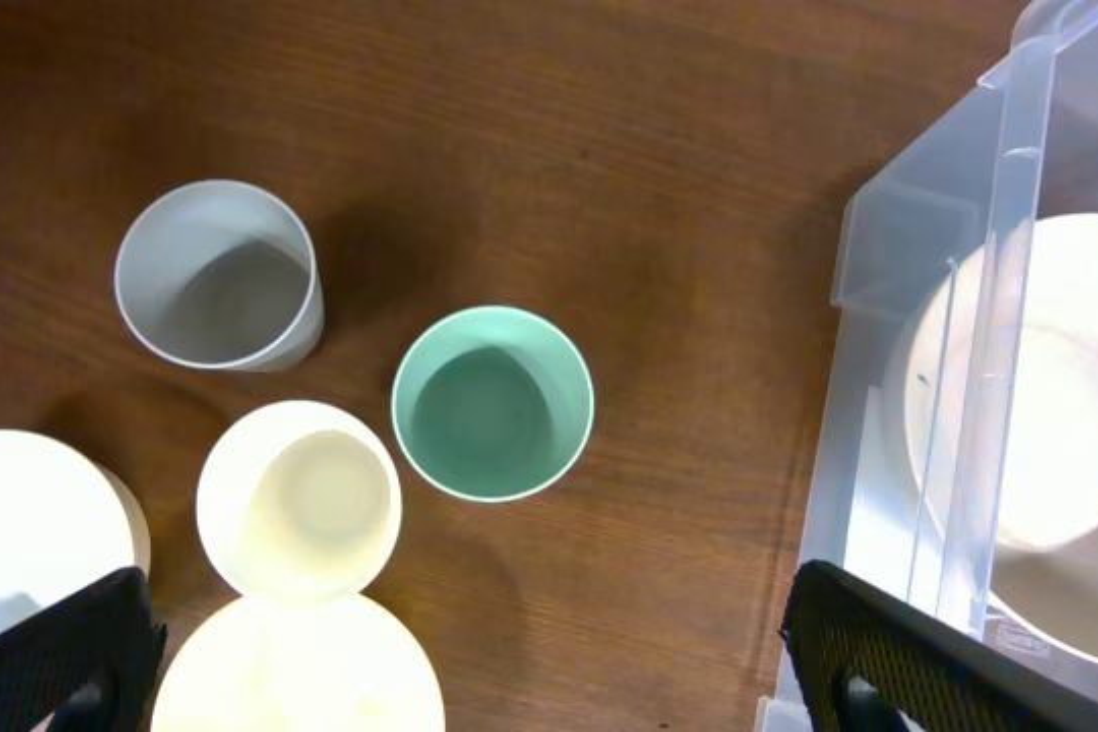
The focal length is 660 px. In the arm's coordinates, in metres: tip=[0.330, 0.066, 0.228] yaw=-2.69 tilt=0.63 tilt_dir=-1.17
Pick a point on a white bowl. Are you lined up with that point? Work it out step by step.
White bowl: at (281, 669)
Going straight down, the gripper lands at: (458, 518)
Offset right in the picture ~ -0.085 m
Offset up in the picture ~ -0.072 m
Picture right, in the arm's axes = (cos(yaw), sin(yaw)) = (cos(-2.69), sin(-2.69)) = (-0.900, -0.436)
Picture up, in the arm's axes = (-sin(yaw), cos(yaw)) = (0.436, -0.900)
Move = offset right * picture right + offset up * picture up = -0.085 * (-0.900, -0.436) + (-0.072) * (0.436, -0.900) = (0.045, 0.102) m
Target = tip + move = (0.330, 0.066) + (0.045, 0.102) = (0.375, 0.168) m
Length of the move = sqrt(0.045**2 + 0.102**2) = 0.111 m
Lined up (within 0.02 m)? 0.111 >= 0.02, so no
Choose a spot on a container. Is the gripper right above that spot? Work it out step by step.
Container: at (1017, 161)
Going straight down, the gripper lands at: (458, 518)
Offset right in the picture ~ 0.181 m
Offset up in the picture ~ 0.122 m
Picture right, in the arm's axes = (cos(yaw), sin(yaw)) = (cos(-2.69), sin(-2.69)) = (-0.900, -0.436)
Picture up, in the arm's axes = (-sin(yaw), cos(yaw)) = (0.436, -0.900)
Move = offset right * picture right + offset up * picture up = 0.181 * (-0.900, -0.436) + 0.122 * (0.436, -0.900) = (-0.110, -0.189) m
Target = tip + move = (0.330, 0.066) + (-0.110, -0.189) = (0.220, -0.123) m
Length of the move = sqrt((-0.110)**2 + (-0.189)**2) = 0.219 m
Lined up (within 0.02 m)? 0.219 >= 0.02, so no
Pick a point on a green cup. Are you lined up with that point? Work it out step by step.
Green cup: at (493, 395)
Going straight down, the gripper lands at: (458, 518)
Offset right in the picture ~ 0.017 m
Offset up in the picture ~ 0.062 m
Picture right, in the arm's axes = (cos(yaw), sin(yaw)) = (cos(-2.69), sin(-2.69)) = (-0.900, -0.436)
Picture up, in the arm's axes = (-sin(yaw), cos(yaw)) = (0.436, -0.900)
Move = offset right * picture right + offset up * picture up = 0.017 * (-0.900, -0.436) + 0.062 * (0.436, -0.900) = (0.012, -0.063) m
Target = tip + move = (0.330, 0.066) + (0.012, -0.063) = (0.342, 0.003) m
Length of the move = sqrt(0.012**2 + (-0.063)**2) = 0.064 m
Lined up (within 0.02 m)? 0.064 >= 0.02, so no
